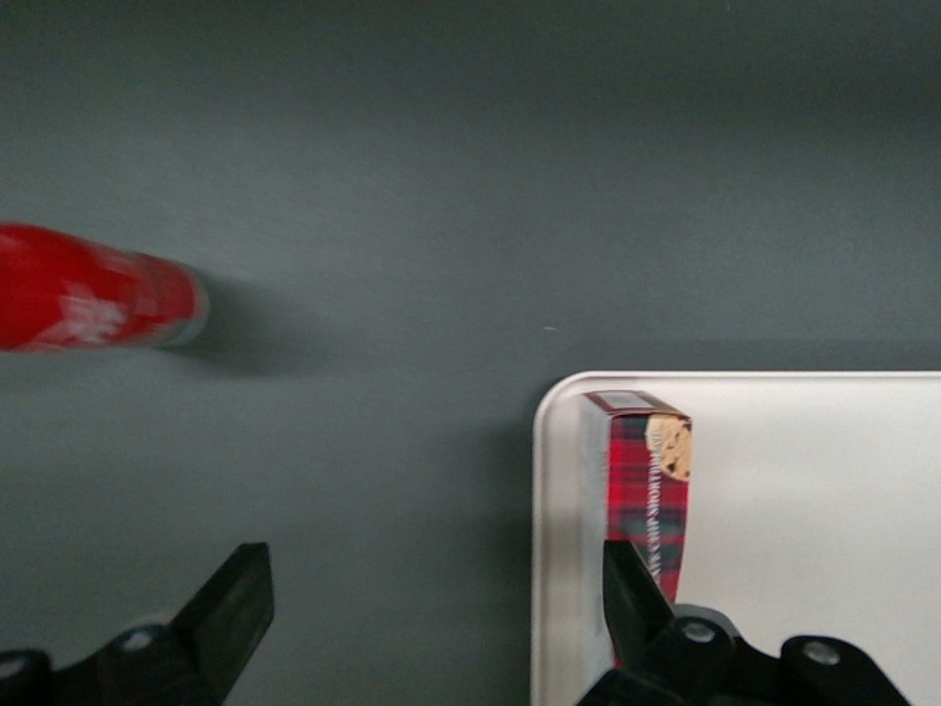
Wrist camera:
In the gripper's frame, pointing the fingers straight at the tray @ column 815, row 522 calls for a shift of 9 inches right and 3 inches down.
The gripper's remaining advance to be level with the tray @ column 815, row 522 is 7 inches.
